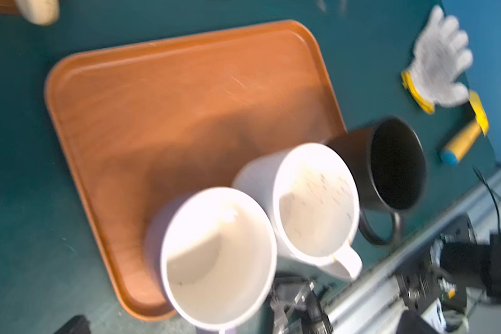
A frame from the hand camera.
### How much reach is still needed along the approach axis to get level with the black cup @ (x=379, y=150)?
23.8 cm

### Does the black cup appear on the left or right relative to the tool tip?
Right

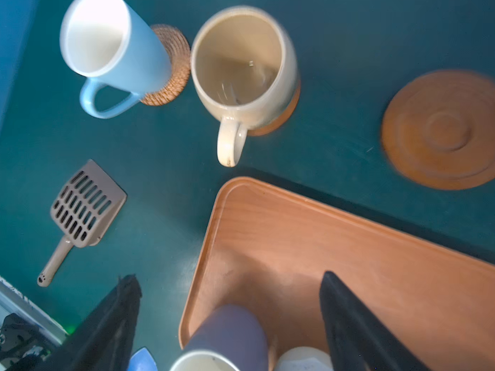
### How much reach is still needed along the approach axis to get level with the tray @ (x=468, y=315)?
7.1 cm

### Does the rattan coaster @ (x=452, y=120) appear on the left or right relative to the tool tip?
Right

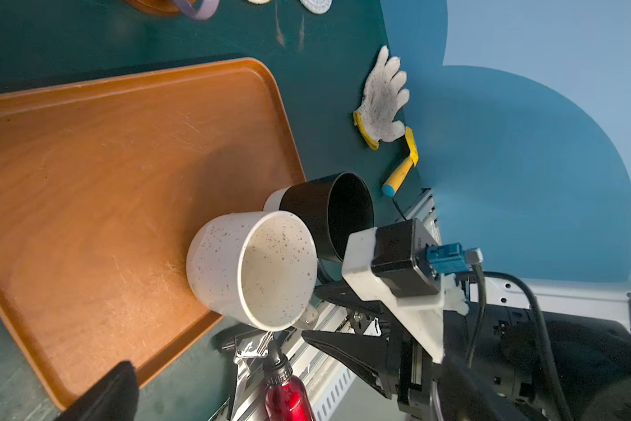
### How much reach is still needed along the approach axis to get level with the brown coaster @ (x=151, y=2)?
25.4 cm

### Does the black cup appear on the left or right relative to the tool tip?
Right

